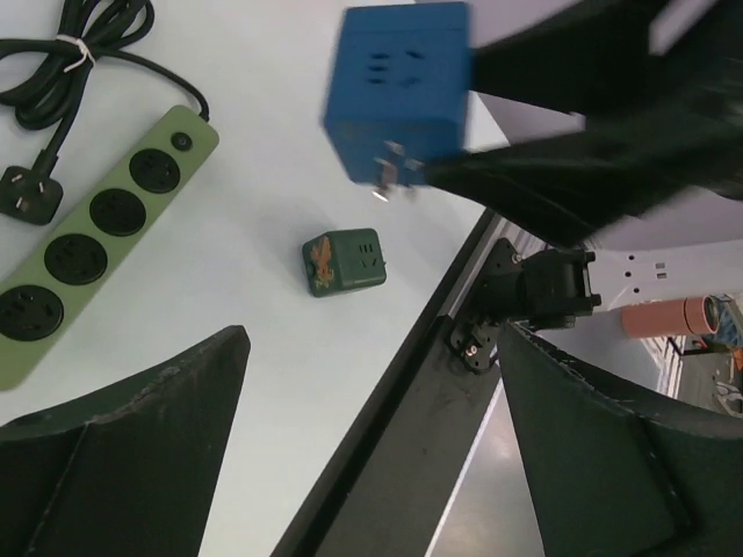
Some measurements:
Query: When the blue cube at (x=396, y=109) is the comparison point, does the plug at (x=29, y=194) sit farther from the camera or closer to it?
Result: farther
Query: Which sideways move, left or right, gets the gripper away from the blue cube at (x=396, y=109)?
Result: left
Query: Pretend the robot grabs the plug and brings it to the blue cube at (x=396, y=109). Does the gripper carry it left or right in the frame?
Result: right
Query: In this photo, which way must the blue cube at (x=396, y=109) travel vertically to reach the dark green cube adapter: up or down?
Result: down
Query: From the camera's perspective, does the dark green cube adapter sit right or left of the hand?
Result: left
